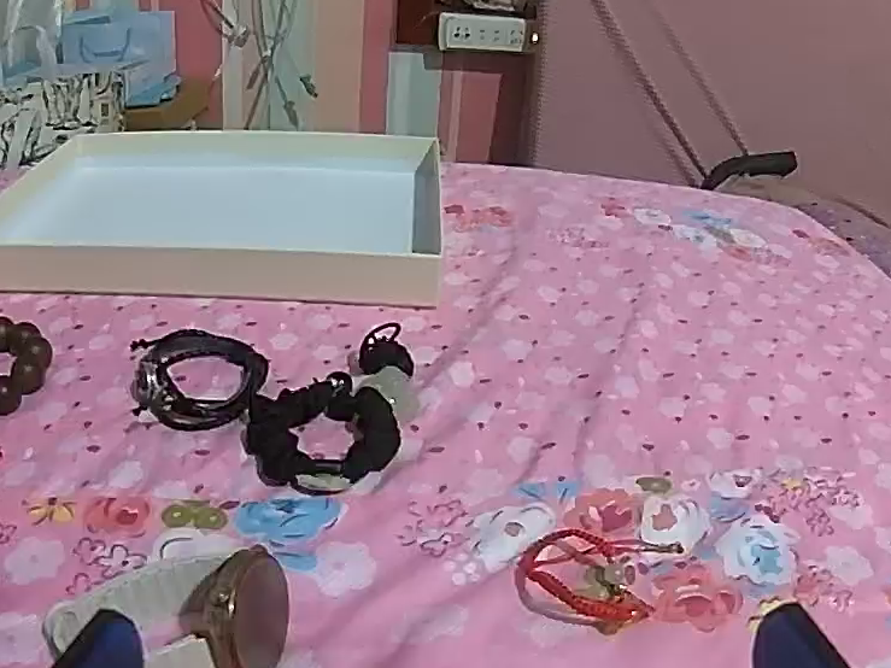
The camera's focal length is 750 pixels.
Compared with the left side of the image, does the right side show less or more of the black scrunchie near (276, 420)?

less

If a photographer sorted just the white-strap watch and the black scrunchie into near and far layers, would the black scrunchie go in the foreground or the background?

the background

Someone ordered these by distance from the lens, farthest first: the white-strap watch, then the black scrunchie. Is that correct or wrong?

wrong

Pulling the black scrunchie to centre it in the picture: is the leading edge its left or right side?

right

